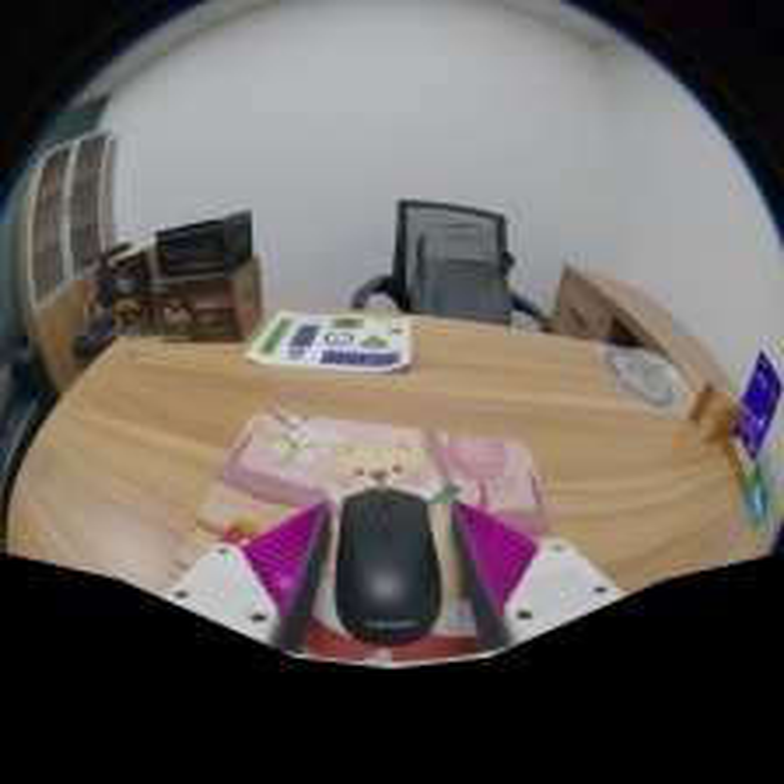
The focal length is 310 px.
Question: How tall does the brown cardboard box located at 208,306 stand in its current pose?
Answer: 90 millimeters

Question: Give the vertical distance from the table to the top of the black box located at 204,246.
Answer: 158 millimeters

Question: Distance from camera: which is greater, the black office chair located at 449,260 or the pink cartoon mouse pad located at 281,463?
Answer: the black office chair

